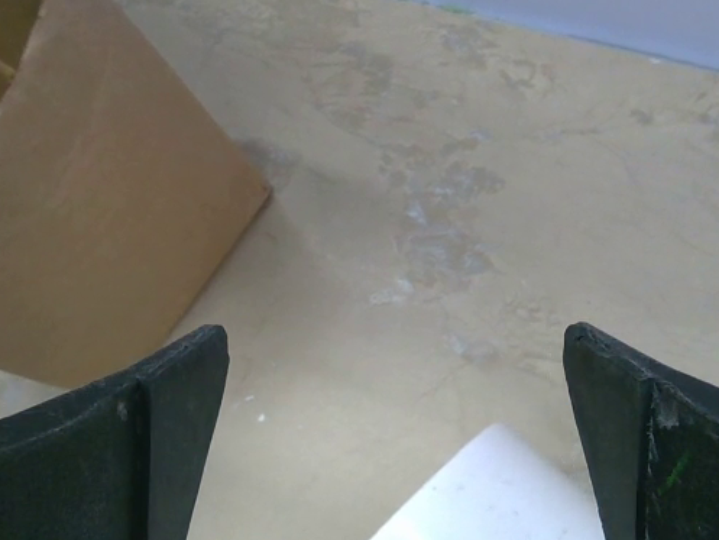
Query: closer to camera: point (x=230, y=49) or point (x=207, y=123)?
Result: point (x=207, y=123)
Query: What's the z-distance of point (x=236, y=351) from the camera? (in mm) Roughly is fine. Digits only.
Result: 538
Query: How much distance separates the camera from point (x=31, y=100)? (in mm) Roughly is fine. Digits only.
Result: 300
Query: How far off is point (x=49, y=340) from whoever took this picture? (in mm) Roughly is fine. Digits only.
Result: 436
